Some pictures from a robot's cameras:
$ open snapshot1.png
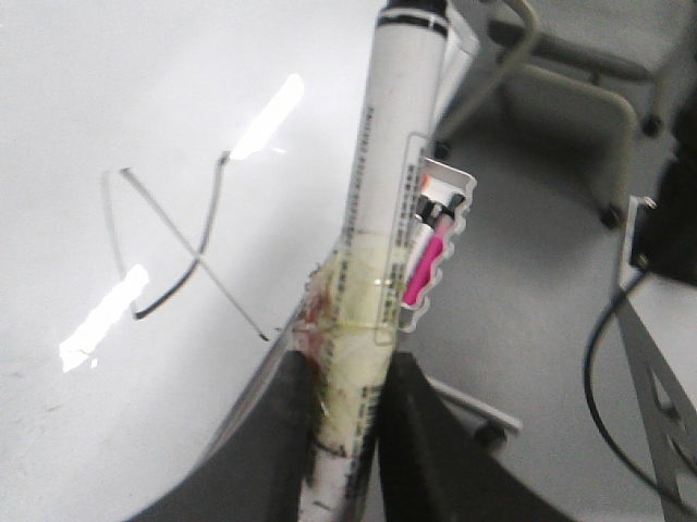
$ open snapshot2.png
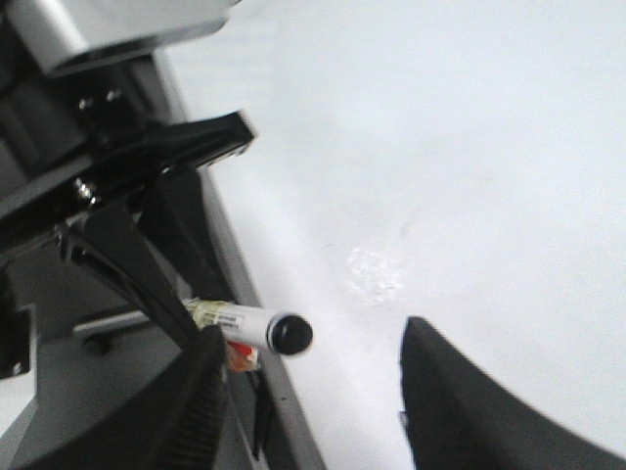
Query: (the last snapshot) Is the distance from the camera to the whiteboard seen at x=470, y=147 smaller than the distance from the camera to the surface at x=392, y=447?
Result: no
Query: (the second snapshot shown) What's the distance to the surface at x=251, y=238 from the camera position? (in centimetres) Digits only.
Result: 49.1
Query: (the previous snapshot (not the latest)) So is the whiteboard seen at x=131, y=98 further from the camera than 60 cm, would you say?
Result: no
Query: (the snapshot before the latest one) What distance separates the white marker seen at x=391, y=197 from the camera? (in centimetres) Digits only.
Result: 10.7
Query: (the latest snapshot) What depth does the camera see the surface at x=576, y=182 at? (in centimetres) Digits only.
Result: 33.3
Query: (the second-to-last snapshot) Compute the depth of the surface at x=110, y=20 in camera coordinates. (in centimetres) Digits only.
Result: 27.8
